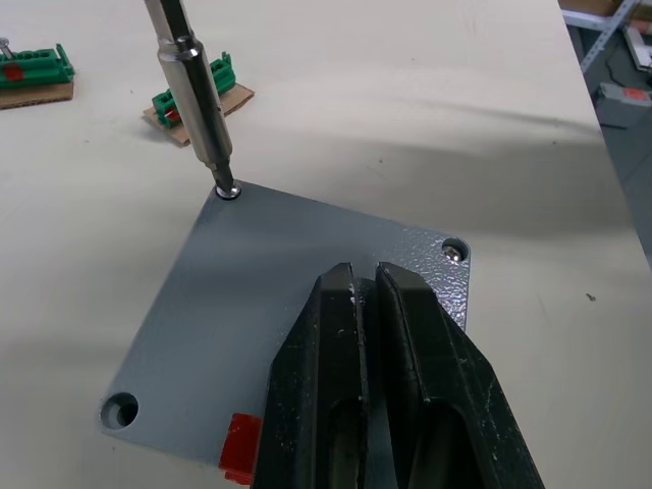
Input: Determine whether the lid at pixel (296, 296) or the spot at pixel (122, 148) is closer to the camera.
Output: The lid at pixel (296, 296)
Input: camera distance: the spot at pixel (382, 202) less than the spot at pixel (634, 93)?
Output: Yes
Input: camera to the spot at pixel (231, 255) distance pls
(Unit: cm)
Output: Roughly 10.7 centimetres
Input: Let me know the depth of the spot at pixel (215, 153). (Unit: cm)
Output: Roughly 10.3 centimetres
